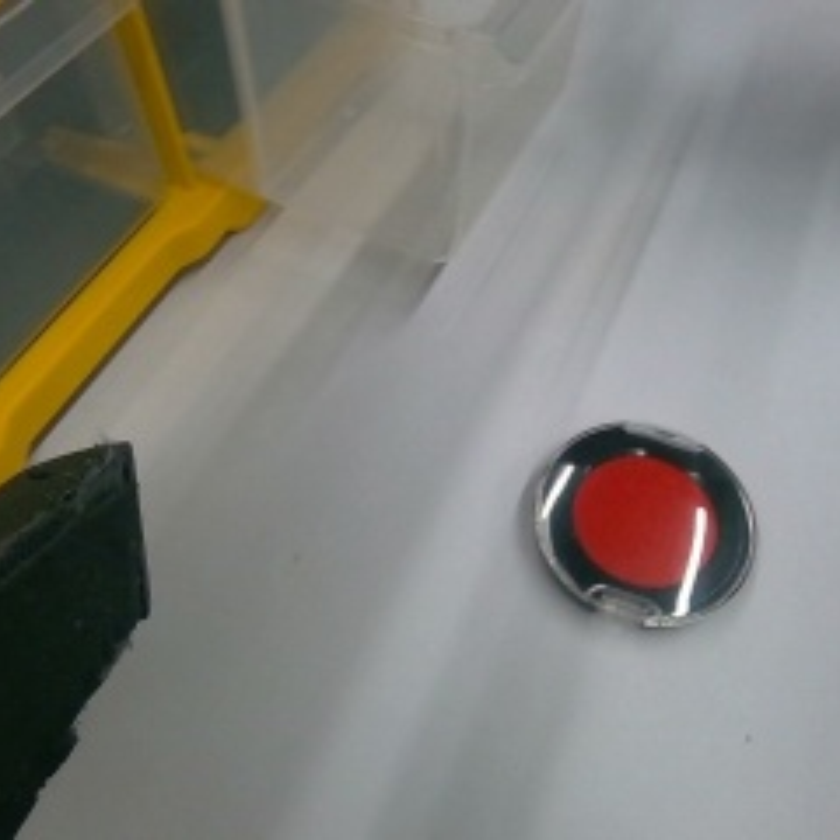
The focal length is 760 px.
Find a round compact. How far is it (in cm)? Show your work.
Position in the image: (645, 533)
Opposite edges: (541, 485), (751, 563)
Apparent span = √((751 − 541)² + (563 − 485)²) = 224 px
Actual span ≈ 6.1 cm
Depth = focal length × actual span ÷ apparent span = 760 × 6.1 ÷ 224 = 20.7 cm
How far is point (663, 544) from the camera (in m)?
0.210
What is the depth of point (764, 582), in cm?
21.4
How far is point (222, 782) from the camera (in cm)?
18.4
